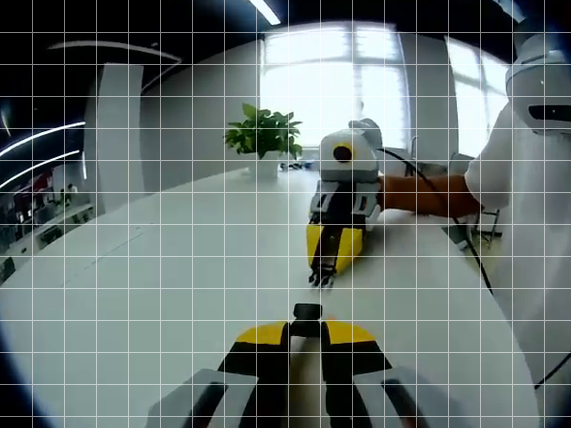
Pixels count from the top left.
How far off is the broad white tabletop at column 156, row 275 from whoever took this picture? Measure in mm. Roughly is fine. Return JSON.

{"estimate_mm": 193}

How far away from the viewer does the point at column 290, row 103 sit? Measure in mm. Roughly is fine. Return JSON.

{"estimate_mm": 2205}

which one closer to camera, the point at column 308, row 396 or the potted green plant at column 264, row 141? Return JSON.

{"estimate": "point at column 308, row 396"}

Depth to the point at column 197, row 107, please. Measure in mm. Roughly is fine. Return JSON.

{"estimate_mm": 2493}

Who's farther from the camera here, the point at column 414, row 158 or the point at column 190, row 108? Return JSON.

{"estimate": "point at column 190, row 108"}

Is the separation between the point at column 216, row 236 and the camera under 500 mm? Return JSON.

{"estimate": true}

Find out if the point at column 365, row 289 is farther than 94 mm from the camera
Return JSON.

{"estimate": true}

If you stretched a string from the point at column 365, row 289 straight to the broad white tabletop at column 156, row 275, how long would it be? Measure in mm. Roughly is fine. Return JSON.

{"estimate_mm": 224}

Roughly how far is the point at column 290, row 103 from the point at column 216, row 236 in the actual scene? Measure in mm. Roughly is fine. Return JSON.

{"estimate_mm": 2356}

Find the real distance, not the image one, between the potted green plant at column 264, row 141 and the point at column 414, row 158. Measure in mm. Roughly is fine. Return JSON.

{"estimate_mm": 1799}

